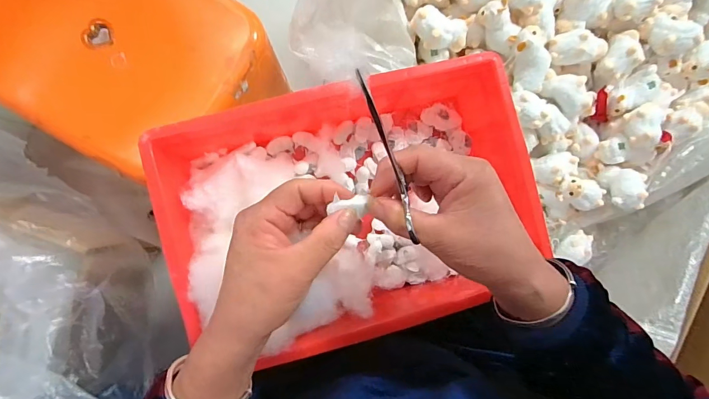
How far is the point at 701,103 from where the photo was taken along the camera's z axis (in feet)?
2.767

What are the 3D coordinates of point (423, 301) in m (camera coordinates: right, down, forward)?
(0.082, 0.121, 0.435)

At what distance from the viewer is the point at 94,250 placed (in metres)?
0.561

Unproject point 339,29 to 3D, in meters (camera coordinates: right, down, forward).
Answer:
(-0.026, -0.310, 0.680)

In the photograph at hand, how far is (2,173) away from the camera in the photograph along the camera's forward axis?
0.578m

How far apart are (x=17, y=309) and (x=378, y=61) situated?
0.670 metres

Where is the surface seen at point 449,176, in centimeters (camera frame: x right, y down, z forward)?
(6.4, -1.5, 24.9)

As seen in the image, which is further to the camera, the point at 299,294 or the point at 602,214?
the point at 602,214

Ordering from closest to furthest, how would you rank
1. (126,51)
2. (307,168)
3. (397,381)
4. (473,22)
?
1. (397,381)
2. (307,168)
3. (126,51)
4. (473,22)

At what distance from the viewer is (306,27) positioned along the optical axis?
1.983 feet

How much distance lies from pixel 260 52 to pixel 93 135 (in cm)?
29.0

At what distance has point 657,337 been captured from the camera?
65.8 cm

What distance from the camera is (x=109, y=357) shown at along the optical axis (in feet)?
1.786

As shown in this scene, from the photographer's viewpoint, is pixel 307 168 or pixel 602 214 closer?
pixel 307 168

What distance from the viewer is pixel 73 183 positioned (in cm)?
80.0

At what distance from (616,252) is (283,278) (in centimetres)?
88.1

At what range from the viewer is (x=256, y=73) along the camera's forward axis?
0.605m

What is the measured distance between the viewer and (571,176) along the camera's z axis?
0.831 metres

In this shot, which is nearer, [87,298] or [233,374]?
[233,374]

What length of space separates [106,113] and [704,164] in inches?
44.58

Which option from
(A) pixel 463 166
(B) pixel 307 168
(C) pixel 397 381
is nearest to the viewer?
(A) pixel 463 166

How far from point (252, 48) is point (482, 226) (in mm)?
504

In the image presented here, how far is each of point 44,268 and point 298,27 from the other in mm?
512
